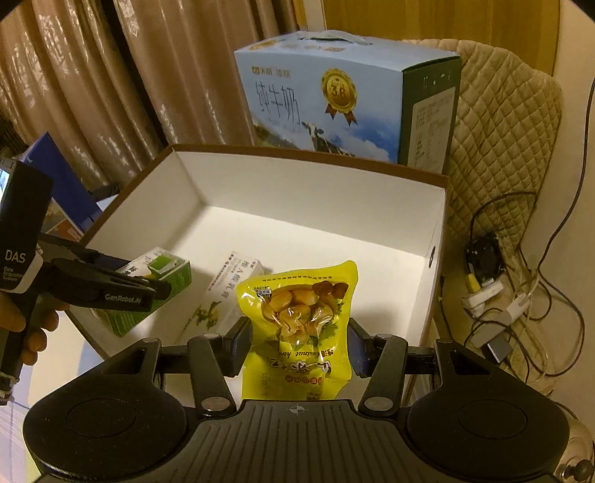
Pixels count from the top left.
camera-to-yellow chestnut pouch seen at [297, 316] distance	12.2 centimeters.
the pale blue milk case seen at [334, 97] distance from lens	24.1 centimeters.
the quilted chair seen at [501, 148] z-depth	40.1 centimeters.
